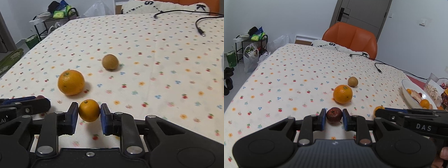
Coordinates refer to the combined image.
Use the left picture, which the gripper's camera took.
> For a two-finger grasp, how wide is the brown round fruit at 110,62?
~2.7 cm
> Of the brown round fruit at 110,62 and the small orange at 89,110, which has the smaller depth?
the small orange
